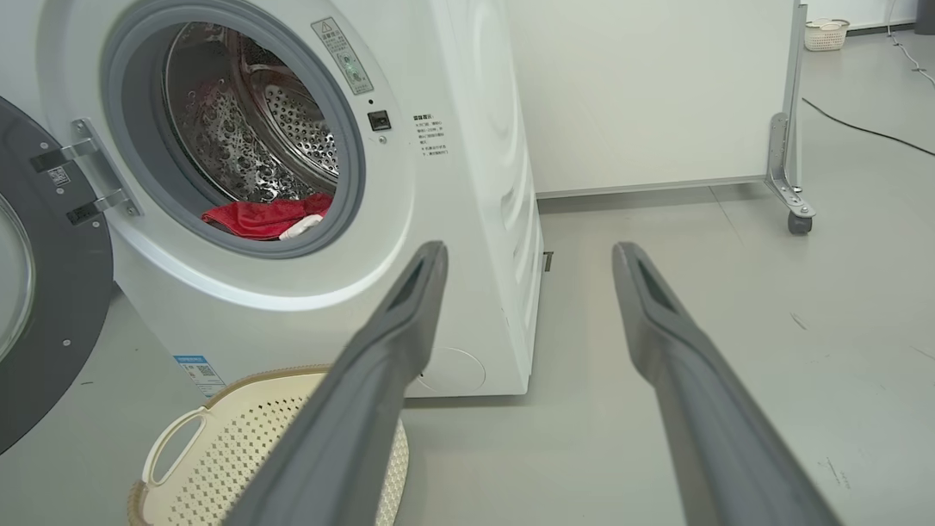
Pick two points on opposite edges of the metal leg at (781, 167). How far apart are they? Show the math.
Actual size ≈ 26.4 cm
Edges: (770, 126), (800, 234)
Size in the image = √((800 − 770)² + (234 − 126)²) = 112 px
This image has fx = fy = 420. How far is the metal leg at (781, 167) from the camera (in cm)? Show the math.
Depth = focal length × actual size ÷ size in the image = 420 × 26.4 ÷ 112 = 99.0 cm
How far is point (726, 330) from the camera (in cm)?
73.6
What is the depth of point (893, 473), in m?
0.482
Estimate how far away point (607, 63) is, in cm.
95.3
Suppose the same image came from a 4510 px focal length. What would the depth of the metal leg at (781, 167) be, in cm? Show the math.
Depth = focal length × actual size ÷ size in the image = 4510 × 26.4 ÷ 112 = 1063.1 cm
